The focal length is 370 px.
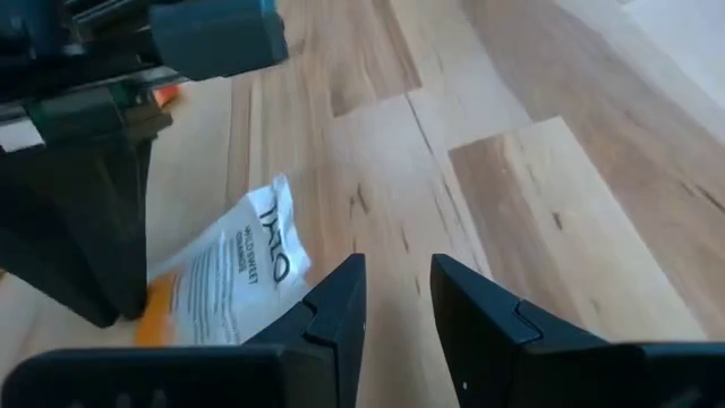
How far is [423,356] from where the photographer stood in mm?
106

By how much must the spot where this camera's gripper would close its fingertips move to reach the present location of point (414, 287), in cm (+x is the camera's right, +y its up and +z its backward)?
(0.4, -0.8, -0.8)

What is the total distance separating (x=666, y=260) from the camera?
100mm

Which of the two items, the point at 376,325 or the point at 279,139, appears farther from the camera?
the point at 279,139

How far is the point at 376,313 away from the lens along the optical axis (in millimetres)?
116

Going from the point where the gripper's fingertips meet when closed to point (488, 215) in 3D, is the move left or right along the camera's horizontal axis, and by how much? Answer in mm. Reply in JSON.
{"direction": "right", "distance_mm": 29}

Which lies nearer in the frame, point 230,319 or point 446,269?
point 446,269

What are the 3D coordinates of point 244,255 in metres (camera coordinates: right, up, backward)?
(-0.049, -0.020, -0.143)

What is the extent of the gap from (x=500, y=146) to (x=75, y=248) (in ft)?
0.51

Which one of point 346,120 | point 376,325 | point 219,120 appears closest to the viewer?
point 376,325

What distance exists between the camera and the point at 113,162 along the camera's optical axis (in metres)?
0.12

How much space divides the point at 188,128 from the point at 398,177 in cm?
13.0

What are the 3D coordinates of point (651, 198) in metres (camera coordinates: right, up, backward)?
(0.085, 0.002, -0.110)

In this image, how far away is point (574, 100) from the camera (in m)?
0.14

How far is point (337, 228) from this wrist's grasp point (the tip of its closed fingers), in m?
0.04

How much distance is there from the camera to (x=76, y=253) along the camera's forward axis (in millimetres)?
129

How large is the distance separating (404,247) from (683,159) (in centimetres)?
9.1

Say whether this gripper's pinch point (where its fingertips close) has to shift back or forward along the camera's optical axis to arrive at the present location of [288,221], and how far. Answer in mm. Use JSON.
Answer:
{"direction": "forward", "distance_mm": 36}

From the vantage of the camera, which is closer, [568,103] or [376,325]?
[376,325]

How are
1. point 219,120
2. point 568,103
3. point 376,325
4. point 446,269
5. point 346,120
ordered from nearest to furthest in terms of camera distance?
point 446,269 < point 376,325 < point 568,103 < point 346,120 < point 219,120

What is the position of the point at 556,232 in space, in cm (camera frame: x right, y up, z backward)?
(5.8, -0.9, -11.3)

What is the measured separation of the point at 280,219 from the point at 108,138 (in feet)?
0.20

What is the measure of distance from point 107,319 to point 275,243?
73 mm

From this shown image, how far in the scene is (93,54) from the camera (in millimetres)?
105

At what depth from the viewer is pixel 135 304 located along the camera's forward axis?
142 mm

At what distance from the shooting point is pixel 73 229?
0.411 ft

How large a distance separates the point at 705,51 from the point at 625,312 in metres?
0.10
